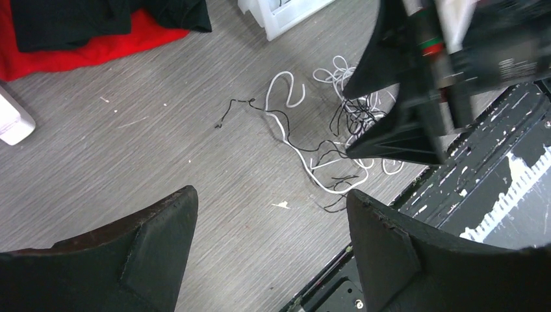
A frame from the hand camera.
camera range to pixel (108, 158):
32.4 centimetres.
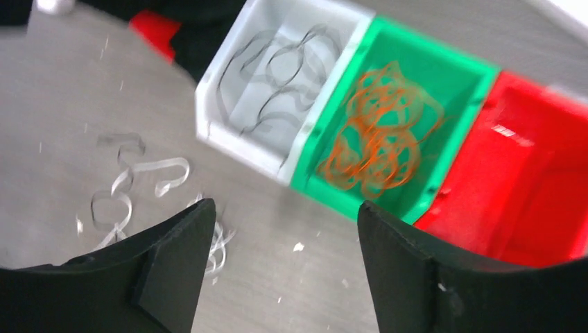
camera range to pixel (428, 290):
8.0 centimetres.
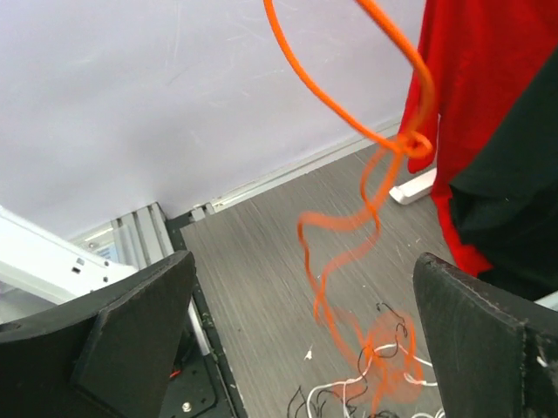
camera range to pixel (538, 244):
48.1 centimetres.
